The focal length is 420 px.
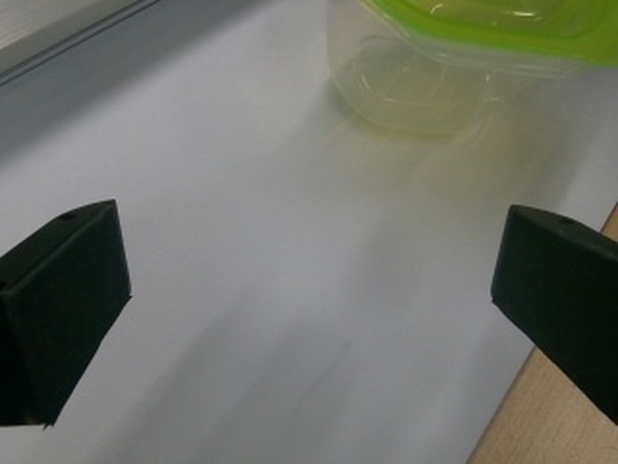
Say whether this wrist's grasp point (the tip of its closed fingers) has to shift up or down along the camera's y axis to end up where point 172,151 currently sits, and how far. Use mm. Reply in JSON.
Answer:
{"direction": "up", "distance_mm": 35}

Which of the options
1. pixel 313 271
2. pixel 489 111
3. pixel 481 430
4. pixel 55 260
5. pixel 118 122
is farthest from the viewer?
pixel 489 111

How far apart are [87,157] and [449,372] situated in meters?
0.158

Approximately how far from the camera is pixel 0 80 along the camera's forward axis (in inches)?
7.11

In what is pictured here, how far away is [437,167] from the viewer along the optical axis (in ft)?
0.584

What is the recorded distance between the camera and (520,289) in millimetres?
82

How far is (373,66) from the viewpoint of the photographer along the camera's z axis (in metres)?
0.209

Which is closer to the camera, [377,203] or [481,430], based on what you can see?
[481,430]

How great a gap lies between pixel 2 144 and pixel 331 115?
0.463ft

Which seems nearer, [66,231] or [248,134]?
[66,231]

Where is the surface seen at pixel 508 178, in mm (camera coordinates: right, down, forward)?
(82, -22, 177)

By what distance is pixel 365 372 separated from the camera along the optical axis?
0.130 m

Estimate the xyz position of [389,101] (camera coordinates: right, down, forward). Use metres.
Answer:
(0.037, -0.060, 0.197)

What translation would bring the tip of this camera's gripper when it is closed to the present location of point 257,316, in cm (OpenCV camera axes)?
(-2.0, 2.6, 2.5)

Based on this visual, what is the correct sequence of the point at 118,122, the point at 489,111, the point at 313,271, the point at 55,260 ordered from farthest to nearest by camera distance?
the point at 489,111 → the point at 118,122 → the point at 313,271 → the point at 55,260

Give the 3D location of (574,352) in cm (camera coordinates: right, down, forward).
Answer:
(4.3, 2.0, 7.1)

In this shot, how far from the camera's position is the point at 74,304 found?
76mm

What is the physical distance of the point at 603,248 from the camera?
6.6 cm

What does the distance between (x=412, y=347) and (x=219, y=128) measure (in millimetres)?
118

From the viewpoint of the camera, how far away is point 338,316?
0.140 metres

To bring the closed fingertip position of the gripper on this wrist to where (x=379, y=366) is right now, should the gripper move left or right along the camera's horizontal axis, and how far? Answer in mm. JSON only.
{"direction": "right", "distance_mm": 19}

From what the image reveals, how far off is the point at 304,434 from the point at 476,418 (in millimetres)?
51

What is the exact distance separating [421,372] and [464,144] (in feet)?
0.339

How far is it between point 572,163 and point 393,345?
118 millimetres

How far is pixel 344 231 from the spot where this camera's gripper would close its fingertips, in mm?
47

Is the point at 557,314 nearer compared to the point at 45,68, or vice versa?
the point at 557,314

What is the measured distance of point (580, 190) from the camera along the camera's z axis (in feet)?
0.580
